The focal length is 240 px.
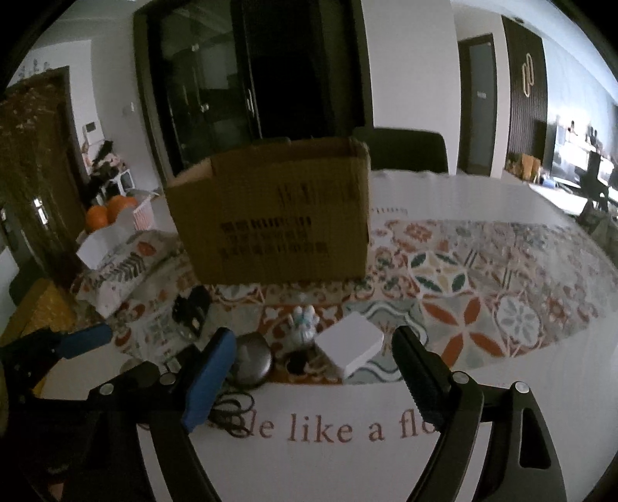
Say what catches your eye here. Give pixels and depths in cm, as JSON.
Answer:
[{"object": "white figurine", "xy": [303, 322], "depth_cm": 22.2}, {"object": "open cardboard box", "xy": [278, 220], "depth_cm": 24.3}, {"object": "floral tissue pack", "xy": [123, 266], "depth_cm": 29.9}, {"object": "round grey gadget", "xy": [251, 359], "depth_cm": 19.3}, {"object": "white square box", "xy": [351, 343], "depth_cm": 20.1}]

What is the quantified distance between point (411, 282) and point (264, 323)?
0.608 ft

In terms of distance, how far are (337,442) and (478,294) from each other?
0.785ft

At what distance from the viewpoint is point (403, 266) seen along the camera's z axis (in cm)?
30.6

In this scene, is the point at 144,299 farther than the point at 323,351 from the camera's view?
Yes

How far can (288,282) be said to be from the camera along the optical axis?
1.000 feet

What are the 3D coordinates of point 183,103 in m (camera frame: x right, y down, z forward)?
(-0.914, -1.149, 1.211)

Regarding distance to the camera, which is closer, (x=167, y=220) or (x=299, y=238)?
(x=299, y=238)

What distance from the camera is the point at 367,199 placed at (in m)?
0.226

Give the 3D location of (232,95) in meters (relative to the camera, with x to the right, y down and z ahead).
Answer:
(-0.521, -1.113, 1.206)

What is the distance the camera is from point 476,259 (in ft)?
0.978

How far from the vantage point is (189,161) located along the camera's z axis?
150.5cm

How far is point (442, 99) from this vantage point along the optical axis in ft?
3.381

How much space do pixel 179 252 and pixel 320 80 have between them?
1431 mm

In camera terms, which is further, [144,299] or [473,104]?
[473,104]

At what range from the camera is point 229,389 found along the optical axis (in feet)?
0.643

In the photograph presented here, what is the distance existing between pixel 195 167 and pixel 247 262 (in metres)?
0.161

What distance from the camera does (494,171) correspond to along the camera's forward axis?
2051 millimetres
